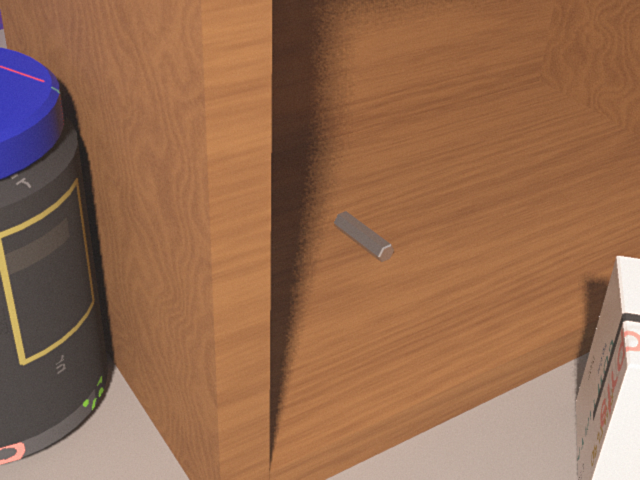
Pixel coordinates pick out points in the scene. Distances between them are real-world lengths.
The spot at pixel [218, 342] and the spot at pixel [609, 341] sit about 5.3 in from each other.
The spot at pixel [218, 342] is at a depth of 9.8 in.
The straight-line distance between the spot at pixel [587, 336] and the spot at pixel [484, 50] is 8.1 in.
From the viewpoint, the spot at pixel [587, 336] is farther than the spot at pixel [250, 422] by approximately 3.6 in.
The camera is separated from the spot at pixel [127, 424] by 13.1 in.
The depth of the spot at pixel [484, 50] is 20.1 in.
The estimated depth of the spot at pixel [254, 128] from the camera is 8.6 in.
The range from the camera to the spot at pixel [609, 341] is 11.8 in.
